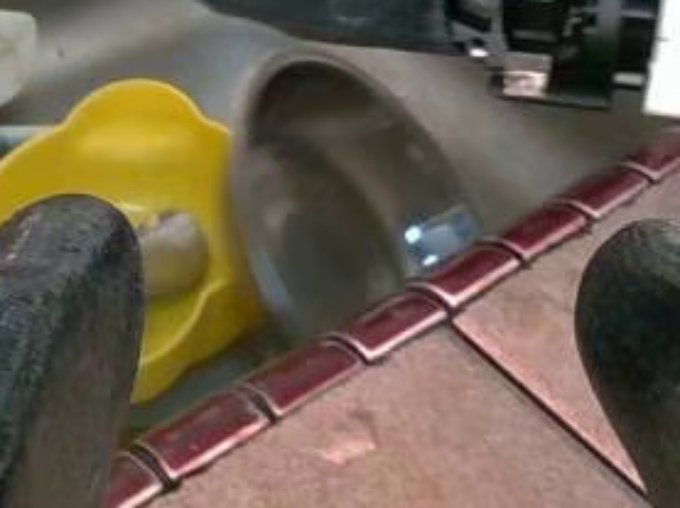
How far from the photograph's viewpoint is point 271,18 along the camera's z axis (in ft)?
0.74

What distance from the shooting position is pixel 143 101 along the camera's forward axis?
387 millimetres

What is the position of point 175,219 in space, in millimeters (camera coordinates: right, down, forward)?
(-62, -13, 364)

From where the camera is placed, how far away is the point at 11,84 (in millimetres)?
437

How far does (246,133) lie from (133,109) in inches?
3.23

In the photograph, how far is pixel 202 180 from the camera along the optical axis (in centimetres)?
37.9

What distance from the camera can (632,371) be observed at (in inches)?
3.83

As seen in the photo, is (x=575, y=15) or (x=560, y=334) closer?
(x=560, y=334)

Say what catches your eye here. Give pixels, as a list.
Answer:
- steel bowl [332, 197]

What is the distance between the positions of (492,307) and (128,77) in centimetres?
34.6

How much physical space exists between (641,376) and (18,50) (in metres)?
0.40

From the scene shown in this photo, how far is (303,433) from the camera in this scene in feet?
0.52

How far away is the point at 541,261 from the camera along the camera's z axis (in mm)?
191

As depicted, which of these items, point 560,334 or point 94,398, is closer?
point 94,398

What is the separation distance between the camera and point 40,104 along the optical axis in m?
0.46

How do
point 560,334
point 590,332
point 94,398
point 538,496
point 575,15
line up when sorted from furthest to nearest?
point 575,15 → point 560,334 → point 538,496 → point 590,332 → point 94,398

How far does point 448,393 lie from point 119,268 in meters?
0.08

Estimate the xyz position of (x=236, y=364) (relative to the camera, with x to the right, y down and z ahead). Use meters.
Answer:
(-0.037, 0.038, 0.347)
